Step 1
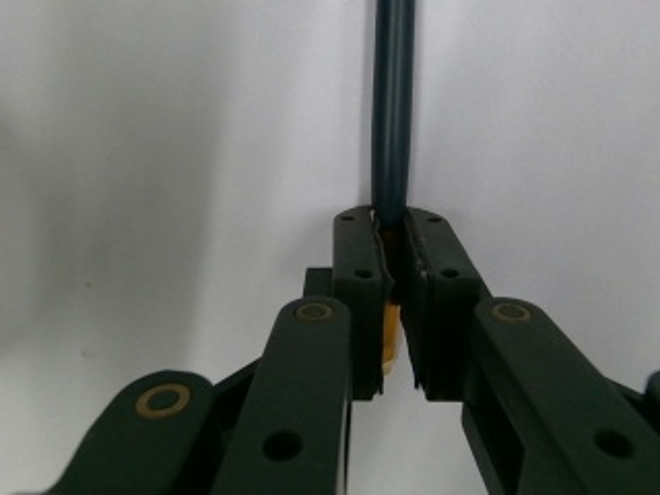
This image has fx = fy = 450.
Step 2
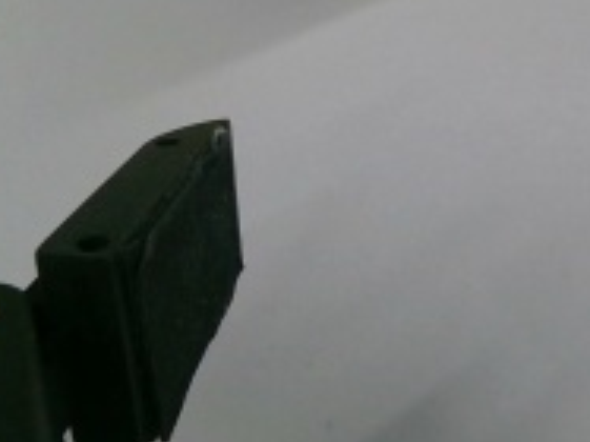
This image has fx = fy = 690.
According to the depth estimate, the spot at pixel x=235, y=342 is fifteen centimetres from the camera.
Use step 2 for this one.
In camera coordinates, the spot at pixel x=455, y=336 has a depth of fifteen centimetres.
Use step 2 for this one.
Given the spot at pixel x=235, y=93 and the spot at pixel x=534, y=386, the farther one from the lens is the spot at pixel x=235, y=93.
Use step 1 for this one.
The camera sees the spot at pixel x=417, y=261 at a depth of eight centimetres.
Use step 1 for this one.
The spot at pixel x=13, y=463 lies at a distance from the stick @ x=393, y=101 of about fifteen centimetres.
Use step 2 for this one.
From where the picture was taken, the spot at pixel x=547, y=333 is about fifteen centimetres away.
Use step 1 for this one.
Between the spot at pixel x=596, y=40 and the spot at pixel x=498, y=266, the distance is five centimetres.
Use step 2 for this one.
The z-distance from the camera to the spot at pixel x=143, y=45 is twenty-one centimetres.
